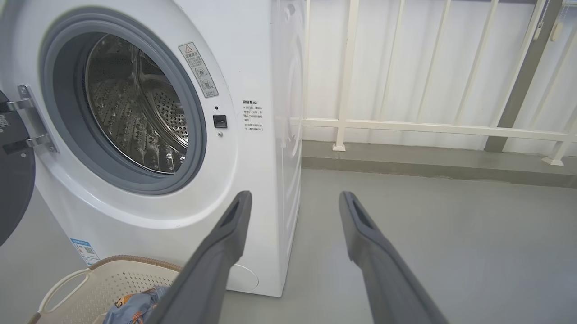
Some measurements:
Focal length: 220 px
Prompt: Tell me the distance from the camera to the white barred railing at (405, 128). Use meters. Just the number.
Response: 1.099

Prompt: Tell me the distance from the camera to point (242, 115). Use meters. Just the number.
Response: 0.329

Prompt: Tell me the distance from the camera to point (277, 90). Use meters. Just the number.
Response: 0.335

Prompt: Tell me the distance from the camera to point (142, 252). Use meters. Just the number.
Response: 0.524

Prompt: Tell me the distance from the camera to point (75, 302). Use meters. Just the number.
Response: 0.436

Prompt: Tell me the distance from the camera to point (520, 166). Use meters. Just the number.
Response: 1.015

Prompt: Compute the norm of the vector from point (75, 302) to the white barred railing at (405, 128). Use meters. Just the number.
Response: 1.306

Prompt: Could you check which is nearer to the camera, point (250, 178) or point (410, 18)?
Response: point (250, 178)

